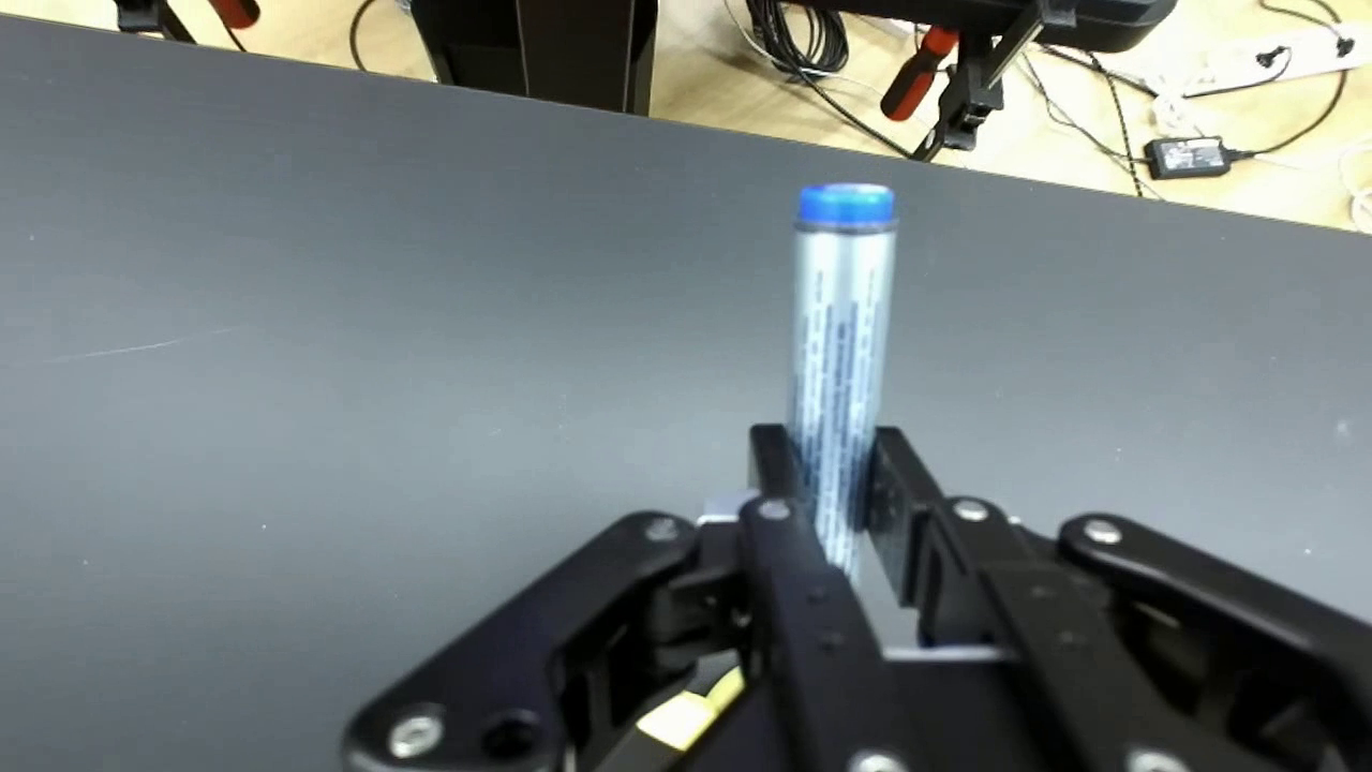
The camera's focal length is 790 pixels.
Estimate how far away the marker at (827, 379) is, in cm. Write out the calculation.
Real size ≈ 1.8 cm
Opposite edges: (793, 378), (881, 381)
Size in the image = √((881 − 793)² + (381 − 378)²) = 88 px
Depth = focal length × real size ÷ size in the image = 790 × 1.8 ÷ 88 = 16.2 cm
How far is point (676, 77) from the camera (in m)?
1.30
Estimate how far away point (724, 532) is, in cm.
13.1
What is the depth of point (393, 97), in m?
0.40
